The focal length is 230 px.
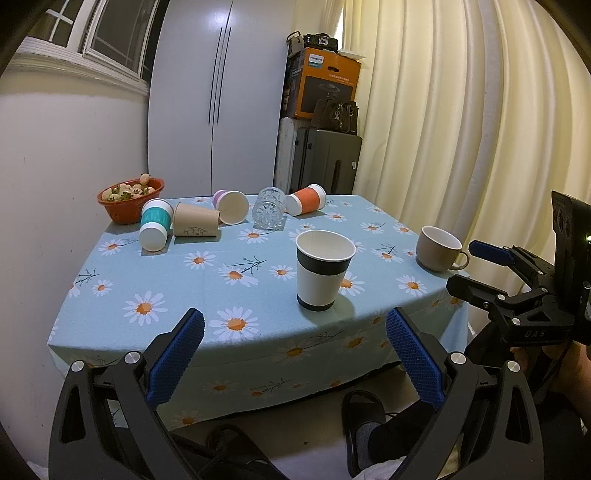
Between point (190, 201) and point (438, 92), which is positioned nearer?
point (190, 201)

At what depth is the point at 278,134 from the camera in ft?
5.35

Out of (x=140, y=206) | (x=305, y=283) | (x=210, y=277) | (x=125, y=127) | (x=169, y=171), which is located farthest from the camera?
(x=169, y=171)

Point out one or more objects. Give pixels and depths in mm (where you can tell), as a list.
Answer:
- orange cup [306, 199]: 553 mm
- glass tumbler [269, 211]
- worktop [166, 280]: 308 mm

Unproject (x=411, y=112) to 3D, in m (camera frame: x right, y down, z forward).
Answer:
(0.638, -0.751, 0.986)

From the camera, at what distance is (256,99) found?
141.6 centimetres

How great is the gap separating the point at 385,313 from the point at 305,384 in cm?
19.6

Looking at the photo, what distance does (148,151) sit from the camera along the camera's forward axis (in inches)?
51.77

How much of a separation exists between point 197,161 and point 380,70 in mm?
1434

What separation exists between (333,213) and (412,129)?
2.845 ft

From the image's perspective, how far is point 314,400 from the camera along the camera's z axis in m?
0.55

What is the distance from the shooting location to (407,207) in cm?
114.7

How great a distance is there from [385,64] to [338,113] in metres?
0.49

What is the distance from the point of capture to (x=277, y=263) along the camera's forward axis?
1.273 ft

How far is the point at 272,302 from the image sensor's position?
0.30 metres

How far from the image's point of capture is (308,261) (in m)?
0.26

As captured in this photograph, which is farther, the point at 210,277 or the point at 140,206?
the point at 140,206

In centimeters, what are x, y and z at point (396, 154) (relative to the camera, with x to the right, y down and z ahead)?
(57.1, -53.0, 114.3)
